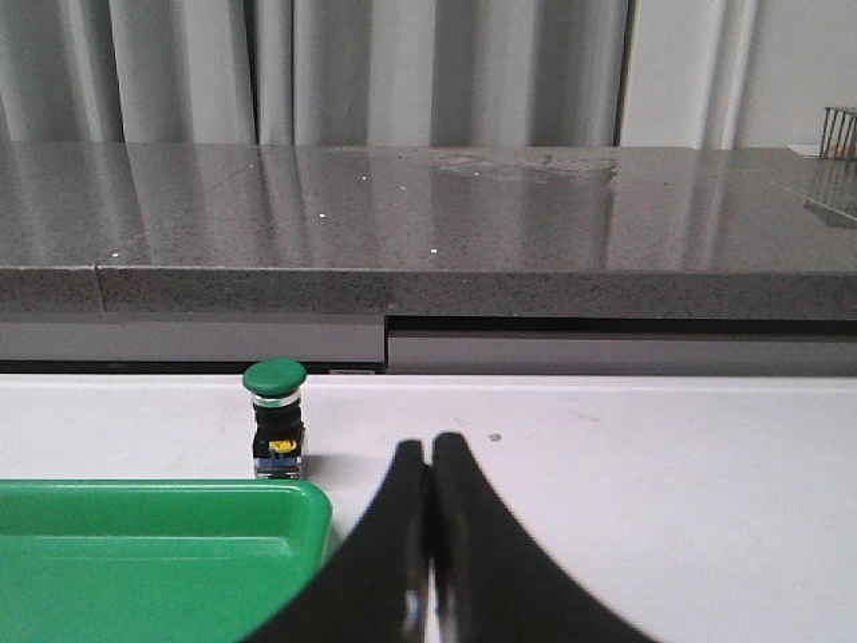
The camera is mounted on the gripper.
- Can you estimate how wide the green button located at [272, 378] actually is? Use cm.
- approximately 3.7 cm
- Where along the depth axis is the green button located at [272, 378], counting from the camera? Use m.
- approximately 0.399 m
